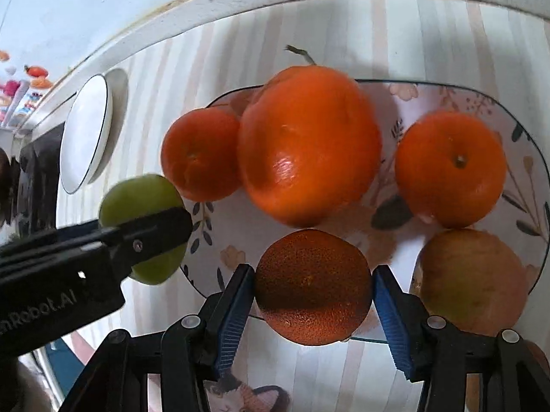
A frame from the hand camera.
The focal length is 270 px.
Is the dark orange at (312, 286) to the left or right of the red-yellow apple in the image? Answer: Left
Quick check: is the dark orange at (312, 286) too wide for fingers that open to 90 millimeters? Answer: No
